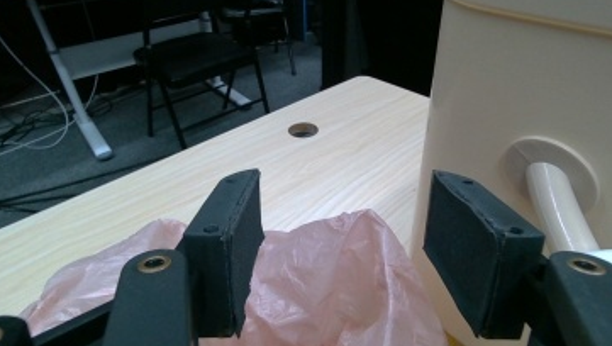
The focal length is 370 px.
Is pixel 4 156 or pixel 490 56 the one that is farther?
pixel 4 156

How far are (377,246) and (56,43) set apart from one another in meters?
2.07

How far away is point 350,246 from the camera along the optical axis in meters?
0.21

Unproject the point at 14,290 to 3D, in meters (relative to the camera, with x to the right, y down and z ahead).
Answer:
(-0.297, 0.120, 0.375)

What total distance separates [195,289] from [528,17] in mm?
111

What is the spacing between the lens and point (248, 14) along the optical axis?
154.1cm

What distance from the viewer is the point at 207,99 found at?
2.12m

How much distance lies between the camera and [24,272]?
15.51 inches

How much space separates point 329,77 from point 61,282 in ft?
5.82

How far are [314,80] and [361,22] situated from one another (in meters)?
0.63

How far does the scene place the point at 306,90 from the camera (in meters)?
2.17

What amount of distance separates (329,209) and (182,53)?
4.311 ft

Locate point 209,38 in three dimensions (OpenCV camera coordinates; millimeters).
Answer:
(-432, -603, 1670)

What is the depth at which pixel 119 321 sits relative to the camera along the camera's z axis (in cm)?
5.8

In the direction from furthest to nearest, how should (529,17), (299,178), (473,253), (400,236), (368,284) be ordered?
(299,178)
(400,236)
(368,284)
(529,17)
(473,253)

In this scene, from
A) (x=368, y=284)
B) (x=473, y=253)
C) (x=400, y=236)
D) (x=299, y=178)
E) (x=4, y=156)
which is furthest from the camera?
(x=4, y=156)

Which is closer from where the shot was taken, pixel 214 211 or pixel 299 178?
pixel 214 211

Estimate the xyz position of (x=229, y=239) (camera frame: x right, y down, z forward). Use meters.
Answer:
(-0.016, 0.014, 0.078)

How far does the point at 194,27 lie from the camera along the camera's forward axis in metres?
1.98

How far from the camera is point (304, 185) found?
1.627ft

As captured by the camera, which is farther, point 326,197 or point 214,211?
point 326,197

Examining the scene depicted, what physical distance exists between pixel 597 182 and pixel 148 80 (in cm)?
164.6

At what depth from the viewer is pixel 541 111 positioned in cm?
11.9
